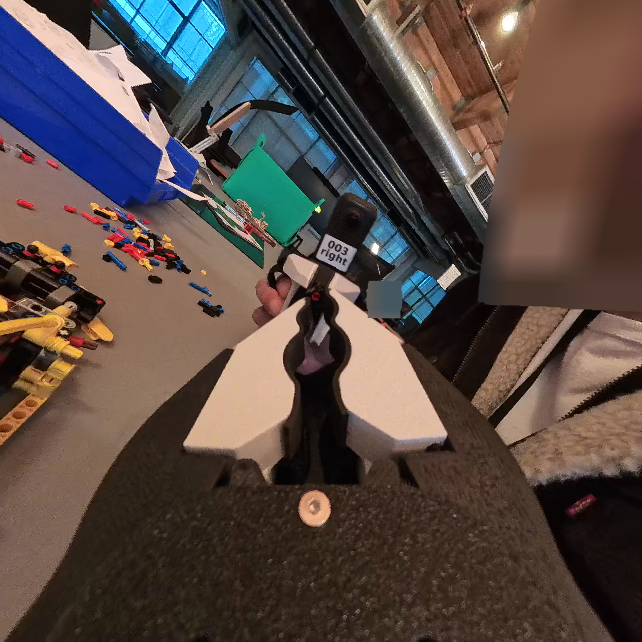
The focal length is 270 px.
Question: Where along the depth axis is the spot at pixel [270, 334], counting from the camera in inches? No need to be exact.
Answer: 4

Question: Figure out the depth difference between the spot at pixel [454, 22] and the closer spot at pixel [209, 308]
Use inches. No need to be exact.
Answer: 99

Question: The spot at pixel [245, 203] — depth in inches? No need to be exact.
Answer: 47

